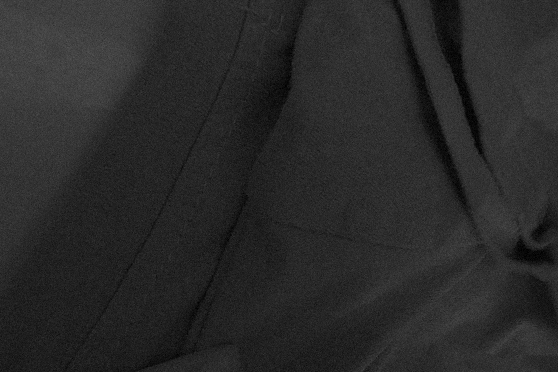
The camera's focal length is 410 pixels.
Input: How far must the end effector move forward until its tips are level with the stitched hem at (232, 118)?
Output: Roughly 1.8 cm.
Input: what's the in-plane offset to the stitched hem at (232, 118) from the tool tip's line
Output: Left: 2.1 cm; up: 5.2 cm.
